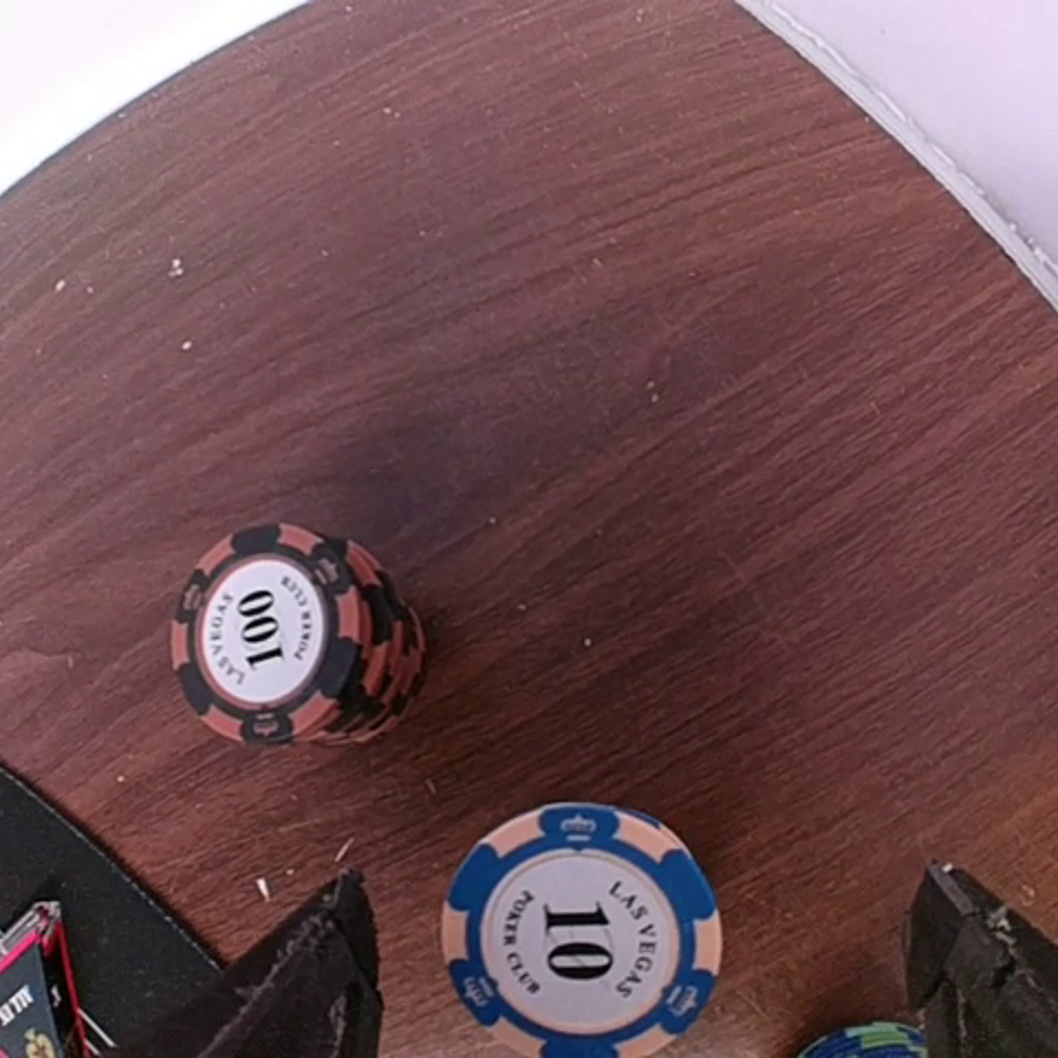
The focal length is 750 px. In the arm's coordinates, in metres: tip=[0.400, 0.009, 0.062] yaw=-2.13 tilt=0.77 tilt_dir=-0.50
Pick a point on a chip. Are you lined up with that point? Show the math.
Chip: pixel (578, 924)
Going straight down, the gripper lands at: (649, 923)
Gap right in the picture ≈ -0.010 m
Gap up in the picture ≈ -0.001 m
Picture right, in the arm's axes = (cos(yaw), sin(yaw)) = (cos(-2.13), sin(-2.13)) = (-0.531, -0.848)
Picture up, in the arm's axes = (-sin(yaw), cos(yaw)) = (0.848, -0.531)
Move = gap right × picture right + gap up × picture up = -0.010 × (-0.531, -0.848) + (-0.001) × (0.848, -0.531) = (0.004, 0.009) m
New position = tip + move = (0.400, 0.009) + (0.004, 0.009) = (0.404, 0.018) m
Distance to move = √(0.004² + 0.009²) = 0.010 m
Lined up (within 0.02 m)? 0.010 < 0.02, so yes
